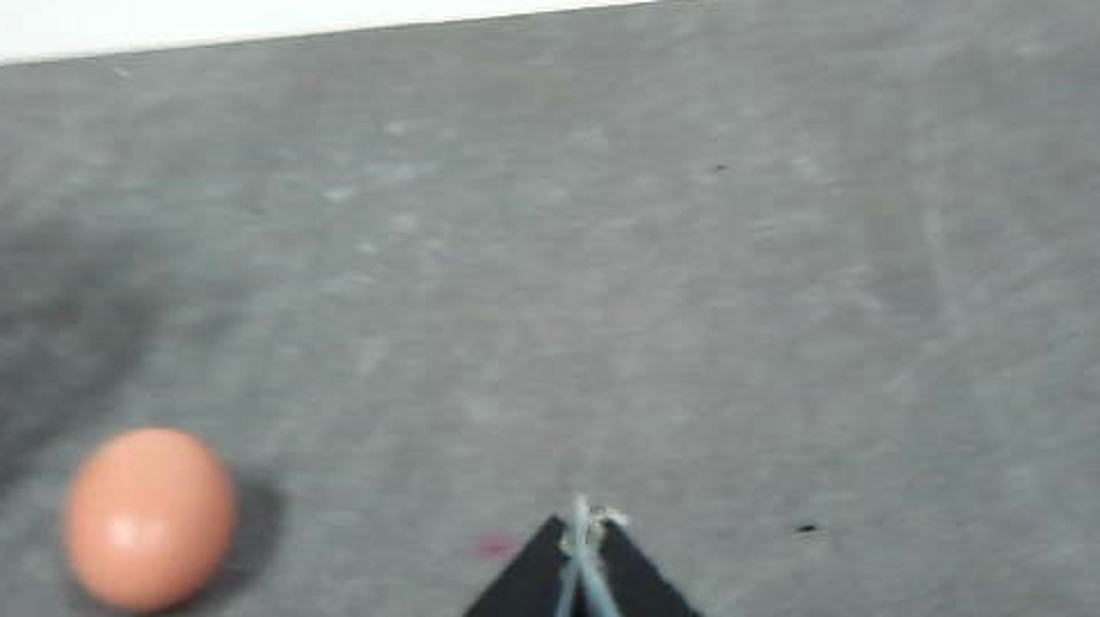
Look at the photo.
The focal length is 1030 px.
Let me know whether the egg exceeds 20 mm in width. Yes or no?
yes
